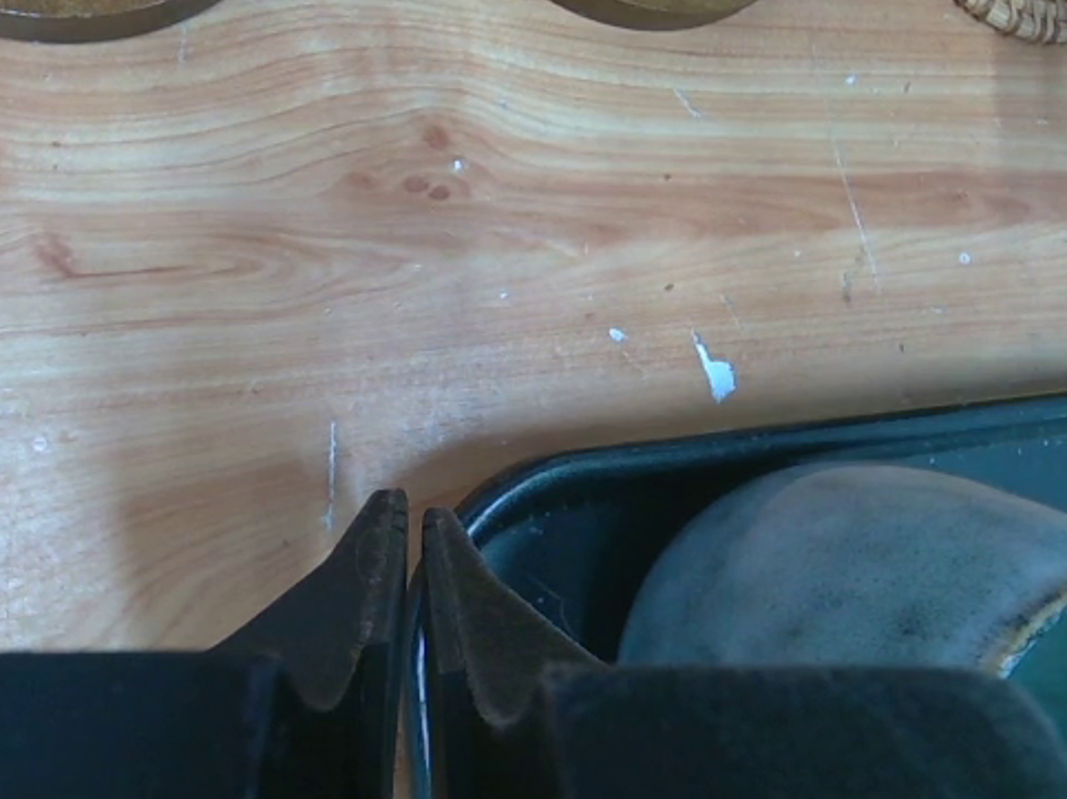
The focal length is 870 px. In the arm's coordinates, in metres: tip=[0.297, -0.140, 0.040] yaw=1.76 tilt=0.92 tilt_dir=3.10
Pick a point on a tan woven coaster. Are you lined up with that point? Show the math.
Tan woven coaster: pixel (1032, 7)
Going straight down, the gripper lands at: (371, 504)
Gap right in the image ≈ 0.167 m
Gap up in the image ≈ 0.127 m
Image right, in the arm's axes = (cos(yaw), sin(yaw)) = (cos(1.76), sin(1.76)) = (-0.188, 0.982)
Image up, in the arm's axes = (-sin(yaw), cos(yaw)) = (-0.982, -0.188)
Move = gap right × image right + gap up × image up = 0.167 × (-0.188, 0.982) + 0.127 × (-0.982, -0.188) = (-0.156, 0.140) m
New position = tip + move = (0.297, -0.140) + (-0.156, 0.140) = (0.141, 0.000) m
Length of the move = √((-0.156)² + 0.140²) = 0.210 m
Lined up (within 0.02 m)? 0.210 ≥ 0.02, so no
